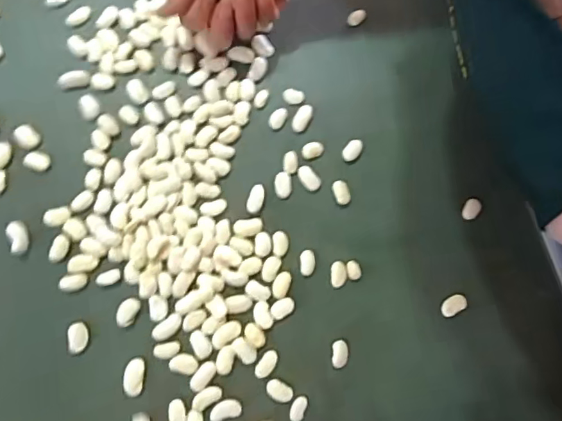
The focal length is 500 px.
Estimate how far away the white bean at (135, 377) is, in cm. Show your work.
Edges: (135, 357), (132, 397)
Actual size ≈ 3.0 cm
Size in pixels = sqrt((135 - 132)^2 + (397 - 357)^2) = 40 px
Depth = focal length * actual size / size in pixels = 500 * 3.0 / 40 = 37.5 cm
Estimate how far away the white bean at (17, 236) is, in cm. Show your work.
Edges: (18, 220), (18, 256)
Actual size ≈ 2.7 cm
Size in pixels = 256 - 220 = 36 px
Depth = focal length * actual size / size in pixels = 500 * 2.7 / 36 = 37.5 cm
